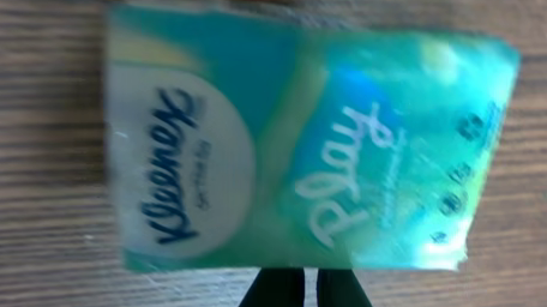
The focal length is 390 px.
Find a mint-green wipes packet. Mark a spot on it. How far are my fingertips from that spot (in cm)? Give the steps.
Where the fingertips would meet: pixel (292, 271), depth ≈ 9.5 cm
Mint-green wipes packet: pixel (304, 127), depth ≈ 6.9 cm
Forward = object depth − fingertip depth = 6.9 − 9.5 = -2.6 cm
Right of the fingertips ≈ 0.2 cm
Down from the fingertips ≈ -3.5 cm
Total distance = √(forward² + right² + down²) = √((-2.6)² + 0.2² + (-3.5)²) = 4.4 cm
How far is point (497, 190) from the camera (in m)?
0.116
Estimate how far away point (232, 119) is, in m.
0.067
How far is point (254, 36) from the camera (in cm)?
6.5
